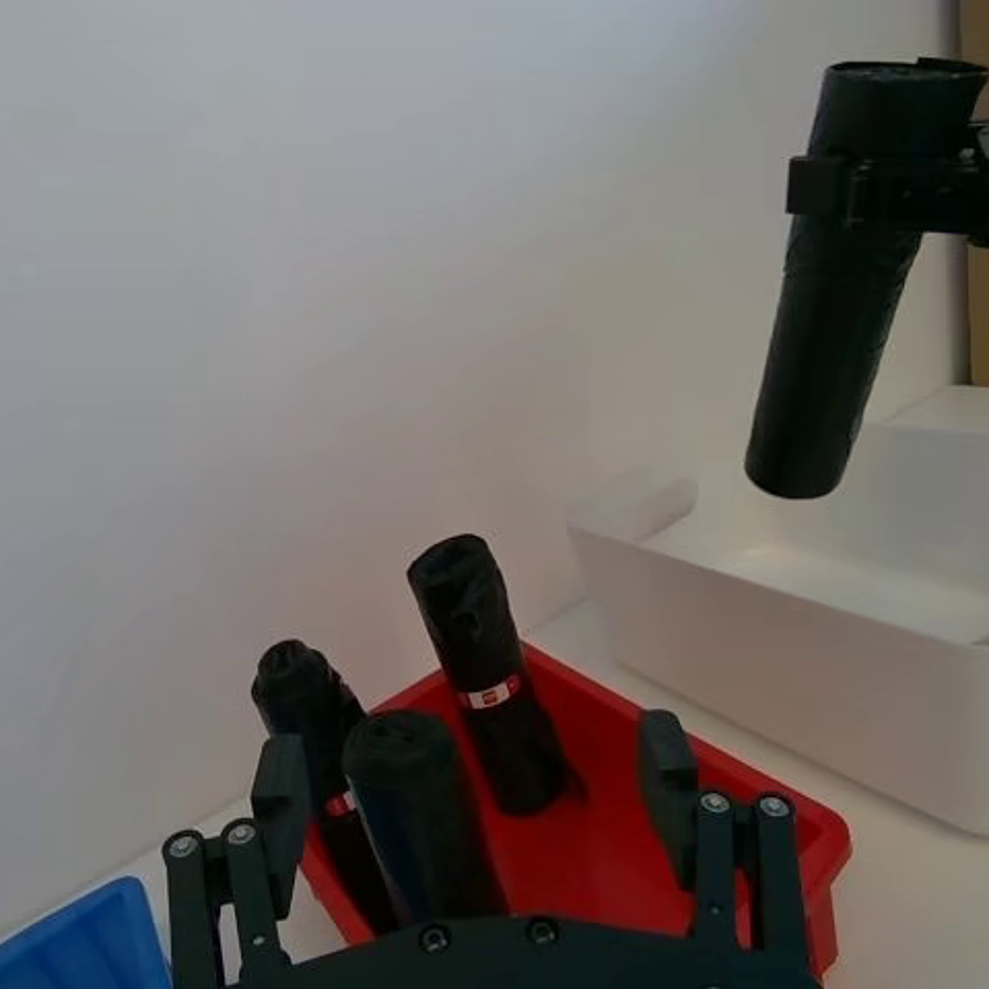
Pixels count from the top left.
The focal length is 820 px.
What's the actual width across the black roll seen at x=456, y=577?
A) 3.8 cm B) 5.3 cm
A
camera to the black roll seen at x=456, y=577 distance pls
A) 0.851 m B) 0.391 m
B
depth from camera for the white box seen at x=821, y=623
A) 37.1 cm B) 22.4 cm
A
